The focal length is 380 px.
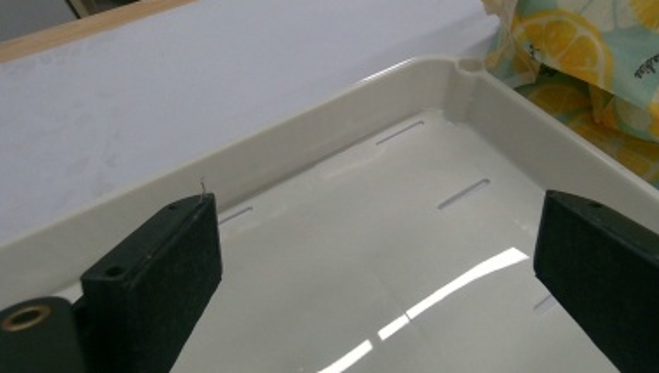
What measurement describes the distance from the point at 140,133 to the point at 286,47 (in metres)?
0.12

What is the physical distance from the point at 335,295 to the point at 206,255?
97mm

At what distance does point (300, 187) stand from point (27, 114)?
0.700 feet

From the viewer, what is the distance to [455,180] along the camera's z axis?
20.5 centimetres

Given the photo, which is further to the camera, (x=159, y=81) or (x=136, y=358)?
(x=159, y=81)

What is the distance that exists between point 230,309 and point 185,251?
0.10 metres

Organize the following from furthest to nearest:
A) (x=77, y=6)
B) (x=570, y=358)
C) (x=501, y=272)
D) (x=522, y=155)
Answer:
(x=77, y=6) → (x=522, y=155) → (x=501, y=272) → (x=570, y=358)

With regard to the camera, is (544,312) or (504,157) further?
(504,157)

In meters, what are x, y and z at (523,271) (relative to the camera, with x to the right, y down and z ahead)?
(0.090, 0.039, 0.171)

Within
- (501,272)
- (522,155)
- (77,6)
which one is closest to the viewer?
(501,272)

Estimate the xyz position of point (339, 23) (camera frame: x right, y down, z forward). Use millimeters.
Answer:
(8, -134, 311)

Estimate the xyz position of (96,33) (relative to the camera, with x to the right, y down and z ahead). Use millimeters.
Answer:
(-200, -131, 328)

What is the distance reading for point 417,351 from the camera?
0.509 feet

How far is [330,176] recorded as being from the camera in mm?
213

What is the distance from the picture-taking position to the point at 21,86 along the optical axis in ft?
0.95

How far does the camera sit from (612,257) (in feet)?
0.23

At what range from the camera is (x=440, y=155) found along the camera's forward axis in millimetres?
216

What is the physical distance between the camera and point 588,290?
7.8cm

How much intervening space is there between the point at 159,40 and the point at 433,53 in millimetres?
221

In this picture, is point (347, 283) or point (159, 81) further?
point (159, 81)

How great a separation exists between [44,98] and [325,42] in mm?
212

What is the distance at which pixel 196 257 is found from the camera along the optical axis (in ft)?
0.27

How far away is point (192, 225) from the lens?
3.19 inches
